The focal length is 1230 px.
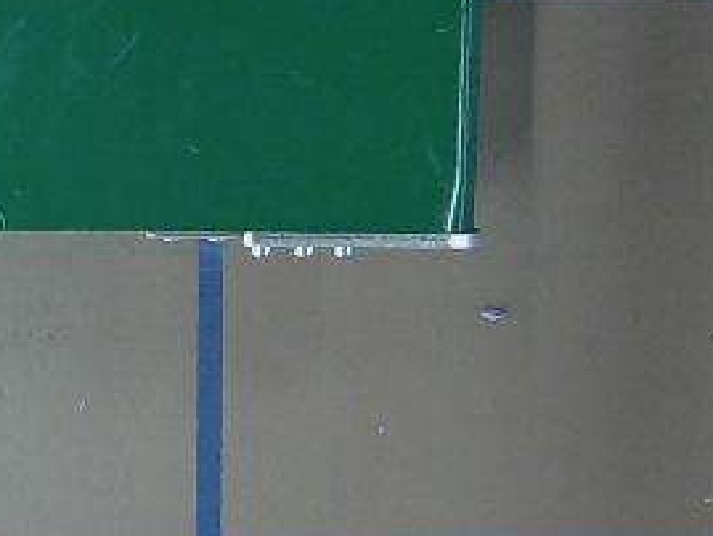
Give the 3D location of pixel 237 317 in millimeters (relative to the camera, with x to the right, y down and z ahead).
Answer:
(-48, 20, 492)

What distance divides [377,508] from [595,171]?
0.532 ft

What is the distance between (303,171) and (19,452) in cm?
17.8

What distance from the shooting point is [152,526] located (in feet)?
1.656

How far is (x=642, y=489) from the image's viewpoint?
53.2cm

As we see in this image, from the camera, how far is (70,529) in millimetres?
500

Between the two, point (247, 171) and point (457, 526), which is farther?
point (457, 526)

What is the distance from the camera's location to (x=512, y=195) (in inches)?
19.65

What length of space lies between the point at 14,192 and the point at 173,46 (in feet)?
0.237

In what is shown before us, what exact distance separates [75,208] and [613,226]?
0.221 m

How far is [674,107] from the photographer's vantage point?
0.502 metres

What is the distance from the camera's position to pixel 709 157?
0.508 metres

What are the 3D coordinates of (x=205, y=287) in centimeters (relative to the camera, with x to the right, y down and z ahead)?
(-6.0, 0.8, 48.8)

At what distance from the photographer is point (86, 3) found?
15.45 inches

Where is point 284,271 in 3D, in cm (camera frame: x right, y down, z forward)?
(-2.9, 0.2, 49.1)

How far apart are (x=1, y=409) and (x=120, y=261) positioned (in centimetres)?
7.8

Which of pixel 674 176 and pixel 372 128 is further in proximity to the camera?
pixel 674 176

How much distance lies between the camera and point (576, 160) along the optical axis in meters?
0.500

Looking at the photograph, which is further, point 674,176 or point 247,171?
point 674,176

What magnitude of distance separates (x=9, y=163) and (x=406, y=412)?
199mm

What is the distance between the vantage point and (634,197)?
1.662 feet
